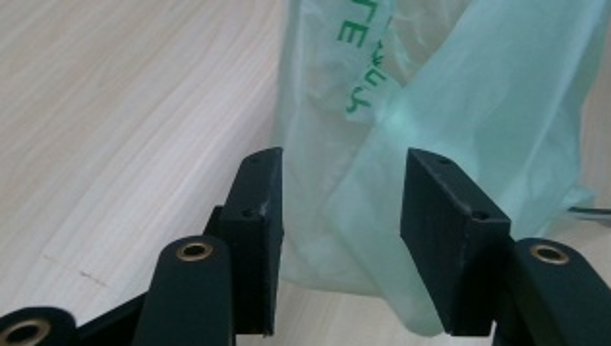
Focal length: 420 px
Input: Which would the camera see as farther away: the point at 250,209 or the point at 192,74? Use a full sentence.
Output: Between the point at 250,209 and the point at 192,74, the object deeper in the scene is the point at 192,74.
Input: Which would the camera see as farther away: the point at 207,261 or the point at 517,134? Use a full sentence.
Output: Between the point at 207,261 and the point at 517,134, the object deeper in the scene is the point at 517,134.
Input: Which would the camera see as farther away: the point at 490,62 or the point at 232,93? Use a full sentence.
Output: Between the point at 490,62 and the point at 232,93, the object deeper in the scene is the point at 232,93.
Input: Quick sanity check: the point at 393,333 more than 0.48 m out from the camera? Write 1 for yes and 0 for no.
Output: 0
